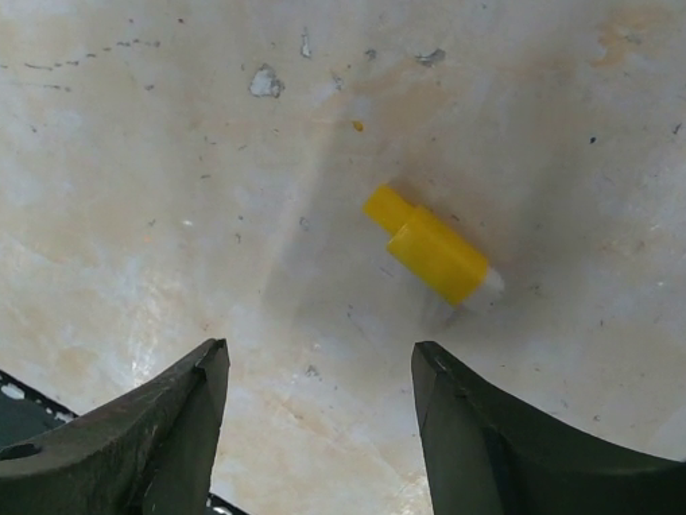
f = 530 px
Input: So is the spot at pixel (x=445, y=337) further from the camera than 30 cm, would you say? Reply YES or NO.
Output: NO
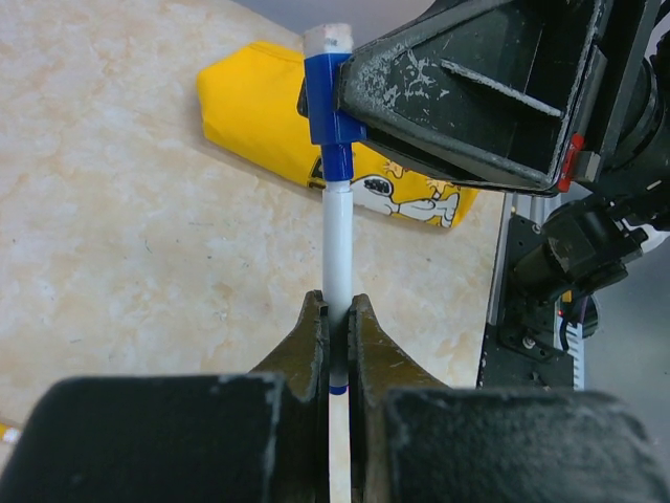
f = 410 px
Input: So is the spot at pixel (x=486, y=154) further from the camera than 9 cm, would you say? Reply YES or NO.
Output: YES
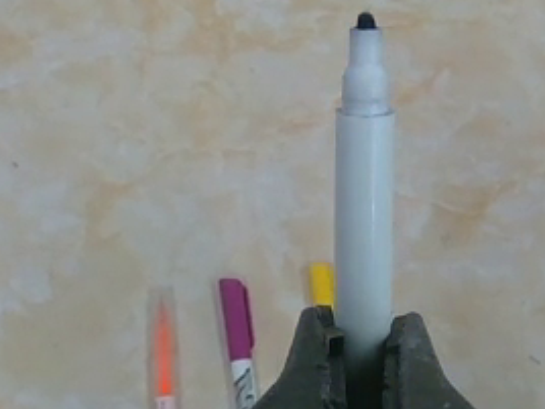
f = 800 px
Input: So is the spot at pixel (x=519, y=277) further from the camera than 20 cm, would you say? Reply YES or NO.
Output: YES
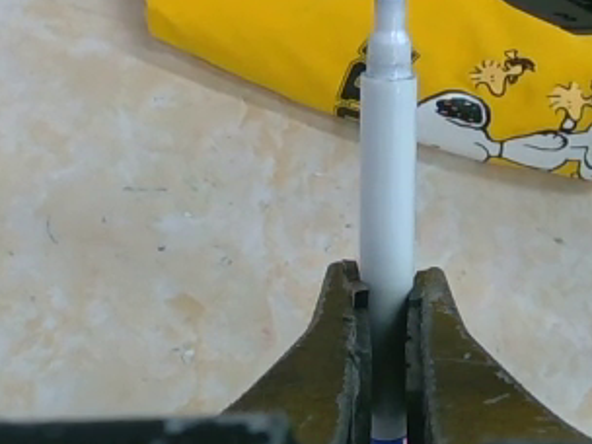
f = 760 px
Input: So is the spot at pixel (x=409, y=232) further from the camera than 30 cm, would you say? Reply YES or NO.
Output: NO
